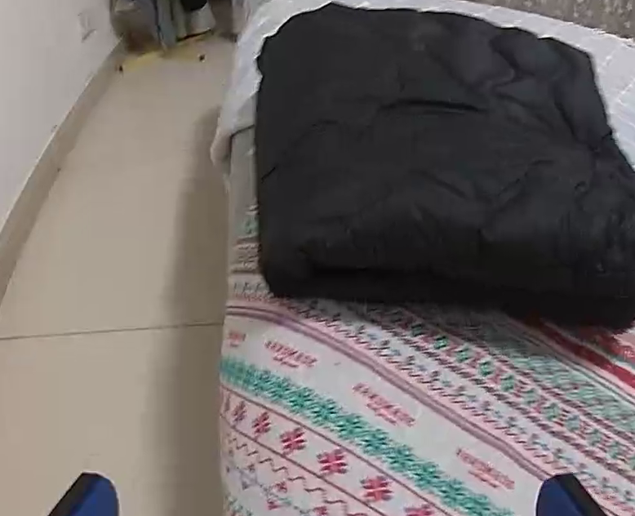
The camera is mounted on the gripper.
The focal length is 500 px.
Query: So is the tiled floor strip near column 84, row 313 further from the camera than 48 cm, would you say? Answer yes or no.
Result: yes
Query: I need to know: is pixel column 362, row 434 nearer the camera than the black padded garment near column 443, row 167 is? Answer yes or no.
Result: yes
